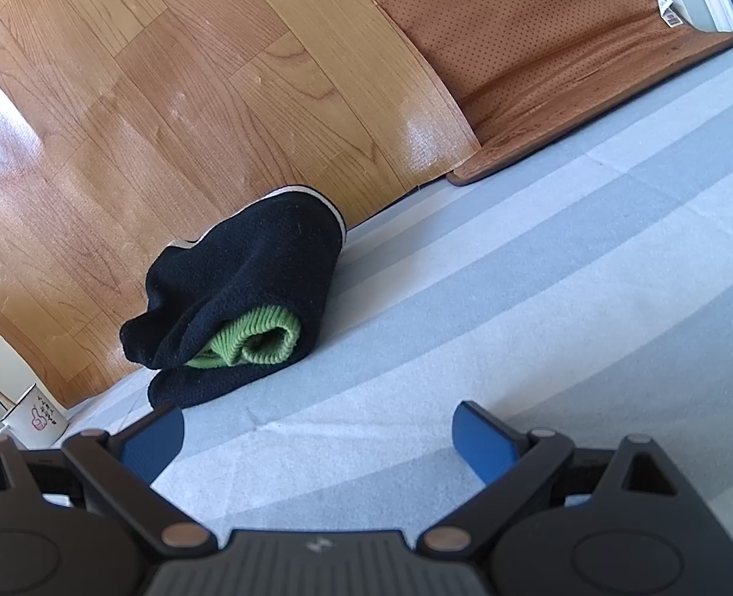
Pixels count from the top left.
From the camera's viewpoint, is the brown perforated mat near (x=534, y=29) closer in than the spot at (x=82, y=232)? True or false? True
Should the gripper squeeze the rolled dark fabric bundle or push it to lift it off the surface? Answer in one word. Squeeze
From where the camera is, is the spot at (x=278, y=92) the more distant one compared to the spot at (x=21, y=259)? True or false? False
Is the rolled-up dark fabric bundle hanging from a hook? No, it's lying flat
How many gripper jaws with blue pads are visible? Two
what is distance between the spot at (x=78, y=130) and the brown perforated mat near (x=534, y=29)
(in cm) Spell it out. Fifty-three centimetres
